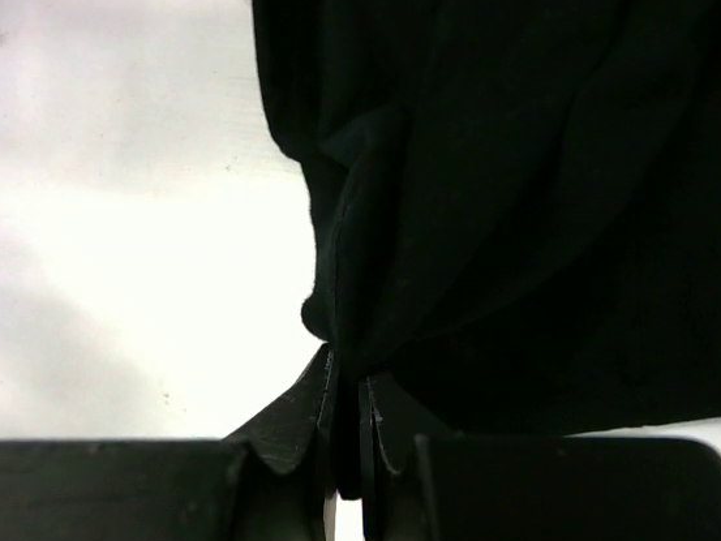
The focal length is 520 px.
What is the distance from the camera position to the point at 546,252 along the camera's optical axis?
0.658ft

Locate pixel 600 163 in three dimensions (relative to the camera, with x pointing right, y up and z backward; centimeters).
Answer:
(9.2, 4.1, -19.9)

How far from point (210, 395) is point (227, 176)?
0.127 m

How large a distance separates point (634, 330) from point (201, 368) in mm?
221

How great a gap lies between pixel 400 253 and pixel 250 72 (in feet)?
0.596

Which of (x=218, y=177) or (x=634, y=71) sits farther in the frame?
(x=218, y=177)

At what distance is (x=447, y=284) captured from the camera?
18.3 centimetres

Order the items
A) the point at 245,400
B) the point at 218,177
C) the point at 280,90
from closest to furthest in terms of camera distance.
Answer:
the point at 280,90 < the point at 245,400 < the point at 218,177

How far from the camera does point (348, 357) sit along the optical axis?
127 mm

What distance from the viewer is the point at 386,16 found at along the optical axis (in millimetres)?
239

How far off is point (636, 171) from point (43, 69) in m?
0.388

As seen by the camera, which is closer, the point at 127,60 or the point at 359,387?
the point at 359,387

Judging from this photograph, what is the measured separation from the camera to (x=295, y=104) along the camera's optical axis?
0.256 meters

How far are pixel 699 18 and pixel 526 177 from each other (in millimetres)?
87

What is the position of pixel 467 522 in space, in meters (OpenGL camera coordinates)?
(0.007, -0.016, -0.033)

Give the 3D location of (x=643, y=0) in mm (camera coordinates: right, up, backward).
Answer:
(111, 106, -204)

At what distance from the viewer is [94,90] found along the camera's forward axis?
345 millimetres

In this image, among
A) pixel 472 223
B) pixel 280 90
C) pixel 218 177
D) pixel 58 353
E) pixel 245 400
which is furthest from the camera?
pixel 58 353

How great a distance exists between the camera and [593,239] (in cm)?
20.1

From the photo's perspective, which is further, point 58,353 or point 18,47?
point 18,47

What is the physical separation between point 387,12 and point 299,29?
49 mm

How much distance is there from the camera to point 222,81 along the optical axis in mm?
307

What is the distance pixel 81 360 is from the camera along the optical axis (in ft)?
1.071
